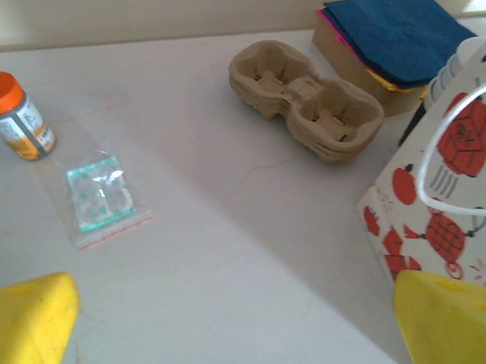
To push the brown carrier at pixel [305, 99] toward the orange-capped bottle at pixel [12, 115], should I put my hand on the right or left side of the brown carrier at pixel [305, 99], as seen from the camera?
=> Right.
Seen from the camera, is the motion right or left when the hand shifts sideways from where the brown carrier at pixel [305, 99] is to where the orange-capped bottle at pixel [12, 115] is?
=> Left.
